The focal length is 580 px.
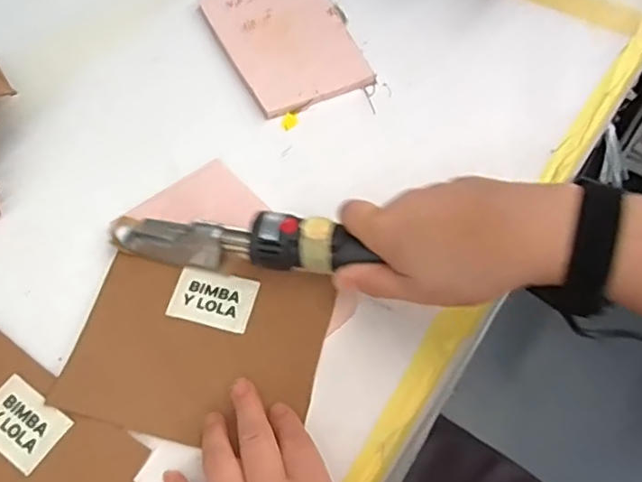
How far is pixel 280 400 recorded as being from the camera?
0.37m

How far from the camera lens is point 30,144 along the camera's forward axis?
49.6 cm

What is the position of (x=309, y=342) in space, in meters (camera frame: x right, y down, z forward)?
(-0.008, 0.069, 0.389)

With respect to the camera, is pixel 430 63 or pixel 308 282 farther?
pixel 430 63

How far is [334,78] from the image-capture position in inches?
20.62

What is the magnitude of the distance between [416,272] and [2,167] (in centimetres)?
36.9

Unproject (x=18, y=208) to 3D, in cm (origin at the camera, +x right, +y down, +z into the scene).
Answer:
(-24.8, -2.7, 46.1)

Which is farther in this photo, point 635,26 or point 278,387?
point 635,26

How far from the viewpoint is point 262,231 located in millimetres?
376

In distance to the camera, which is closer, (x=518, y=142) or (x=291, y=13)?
(x=518, y=142)

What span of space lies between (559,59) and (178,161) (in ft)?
1.14

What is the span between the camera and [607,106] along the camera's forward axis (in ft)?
1.71

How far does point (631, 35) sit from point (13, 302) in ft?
1.86

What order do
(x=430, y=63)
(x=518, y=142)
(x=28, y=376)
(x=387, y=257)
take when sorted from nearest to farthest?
(x=387, y=257), (x=28, y=376), (x=518, y=142), (x=430, y=63)

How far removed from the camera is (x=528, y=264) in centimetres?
29.8

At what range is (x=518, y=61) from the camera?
54.0 cm

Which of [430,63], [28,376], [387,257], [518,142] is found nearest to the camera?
[387,257]

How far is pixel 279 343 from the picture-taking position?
1.271 ft

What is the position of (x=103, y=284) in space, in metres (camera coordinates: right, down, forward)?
(-0.162, 0.033, 0.419)

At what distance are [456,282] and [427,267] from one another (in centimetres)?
1.7

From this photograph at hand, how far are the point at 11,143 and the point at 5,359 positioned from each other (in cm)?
20.7

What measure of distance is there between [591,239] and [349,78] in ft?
0.96

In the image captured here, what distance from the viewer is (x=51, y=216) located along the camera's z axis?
1.513ft
